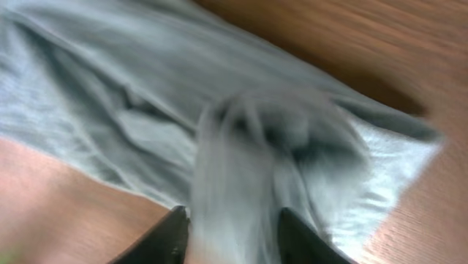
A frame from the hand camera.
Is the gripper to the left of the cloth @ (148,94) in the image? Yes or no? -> no
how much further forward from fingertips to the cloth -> About 3.7 inches, forward only.
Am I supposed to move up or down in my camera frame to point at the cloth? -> In the picture, up.
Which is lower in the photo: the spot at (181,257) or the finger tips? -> In the photo, the spot at (181,257) appears lower than the finger tips.
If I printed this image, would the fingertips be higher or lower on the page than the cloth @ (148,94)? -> The fingertips are lower in the image.
